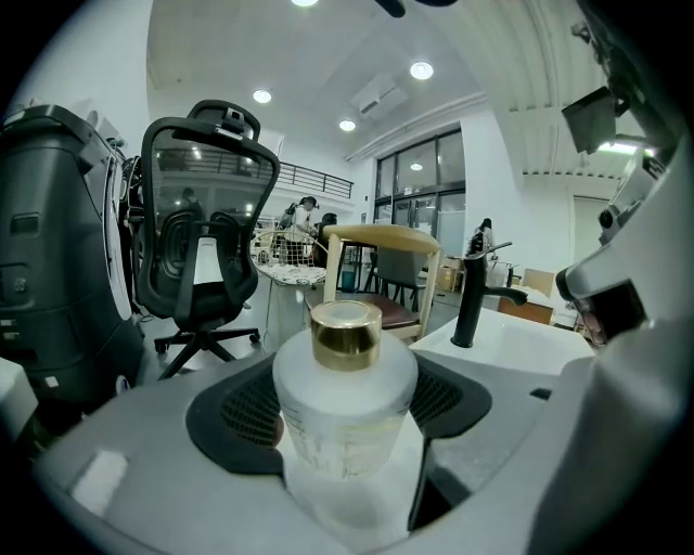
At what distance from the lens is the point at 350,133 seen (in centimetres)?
501.5

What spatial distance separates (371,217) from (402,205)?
1.326 meters

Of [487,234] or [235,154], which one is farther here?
[487,234]

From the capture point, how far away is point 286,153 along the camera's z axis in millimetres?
4775

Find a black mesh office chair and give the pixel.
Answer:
[206, 239]

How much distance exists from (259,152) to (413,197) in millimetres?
5164

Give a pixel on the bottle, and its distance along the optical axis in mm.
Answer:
[346,417], 49 mm

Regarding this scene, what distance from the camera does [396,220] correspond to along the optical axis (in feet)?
17.163

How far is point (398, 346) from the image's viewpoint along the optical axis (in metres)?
0.073

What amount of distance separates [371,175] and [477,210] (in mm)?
4011

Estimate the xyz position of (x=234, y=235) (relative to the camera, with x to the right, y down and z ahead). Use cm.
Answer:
(-46.2, -16.3, 60.1)

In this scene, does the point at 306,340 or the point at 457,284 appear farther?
the point at 457,284

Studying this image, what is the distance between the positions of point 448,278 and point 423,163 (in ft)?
12.077

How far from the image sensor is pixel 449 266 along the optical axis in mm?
3259

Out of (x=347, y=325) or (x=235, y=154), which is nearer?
(x=347, y=325)

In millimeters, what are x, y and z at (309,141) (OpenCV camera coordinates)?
(-1328, -4915, 5006)

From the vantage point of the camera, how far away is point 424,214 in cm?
439.9

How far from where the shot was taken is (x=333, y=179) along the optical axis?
5.883m

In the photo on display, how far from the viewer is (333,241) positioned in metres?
0.380
